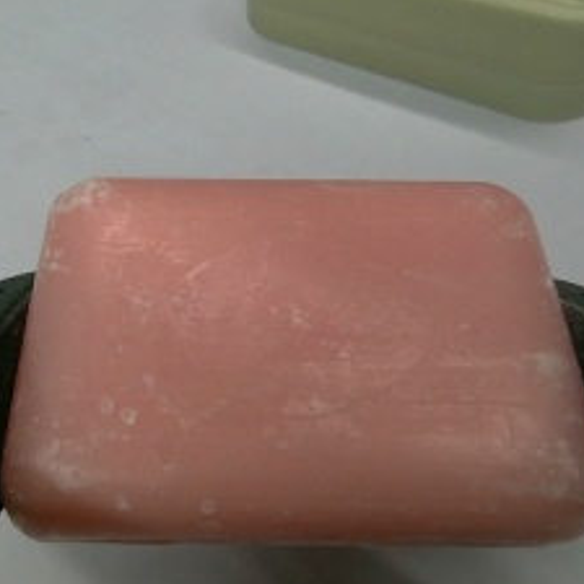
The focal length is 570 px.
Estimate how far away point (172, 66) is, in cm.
19.8
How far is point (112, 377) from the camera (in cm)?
7.1
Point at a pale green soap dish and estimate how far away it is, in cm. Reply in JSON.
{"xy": [512, 40], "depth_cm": 15.3}
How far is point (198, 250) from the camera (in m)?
0.079
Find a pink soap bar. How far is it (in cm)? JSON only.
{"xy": [299, 372], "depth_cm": 7.1}
